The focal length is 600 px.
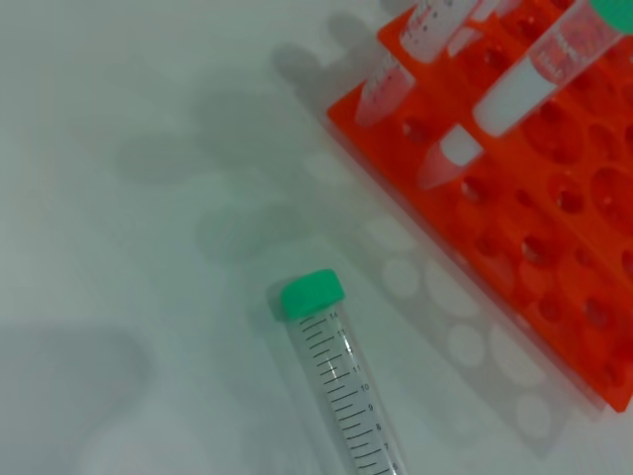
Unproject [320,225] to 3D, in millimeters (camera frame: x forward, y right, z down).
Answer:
(227, 4, -6)

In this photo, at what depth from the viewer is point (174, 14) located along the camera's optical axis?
239 millimetres

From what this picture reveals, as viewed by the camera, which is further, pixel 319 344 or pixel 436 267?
pixel 436 267

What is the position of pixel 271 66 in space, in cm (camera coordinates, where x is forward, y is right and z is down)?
(24.7, -1.6, -7.1)

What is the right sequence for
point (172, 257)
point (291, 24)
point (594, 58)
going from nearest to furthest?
point (594, 58) < point (172, 257) < point (291, 24)

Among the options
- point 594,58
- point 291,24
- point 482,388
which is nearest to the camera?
point 594,58

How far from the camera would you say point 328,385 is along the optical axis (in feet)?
0.665

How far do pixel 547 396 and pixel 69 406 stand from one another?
0.174m

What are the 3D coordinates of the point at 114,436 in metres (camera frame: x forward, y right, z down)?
(0.173, -0.056, 0.056)

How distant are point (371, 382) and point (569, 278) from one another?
104mm

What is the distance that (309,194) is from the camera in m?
0.231

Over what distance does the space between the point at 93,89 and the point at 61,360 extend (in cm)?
9.5

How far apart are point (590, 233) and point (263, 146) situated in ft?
0.392

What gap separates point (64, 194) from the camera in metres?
0.194

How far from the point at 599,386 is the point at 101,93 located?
0.217 metres

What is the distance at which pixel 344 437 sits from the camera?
7.82 inches

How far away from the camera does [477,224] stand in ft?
0.805

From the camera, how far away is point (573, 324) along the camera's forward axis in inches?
9.65

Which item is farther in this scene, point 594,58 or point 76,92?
point 76,92

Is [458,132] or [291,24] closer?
[458,132]

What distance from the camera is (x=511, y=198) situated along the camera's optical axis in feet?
0.834

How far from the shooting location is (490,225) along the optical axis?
0.811 ft

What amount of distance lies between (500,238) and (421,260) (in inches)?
1.40
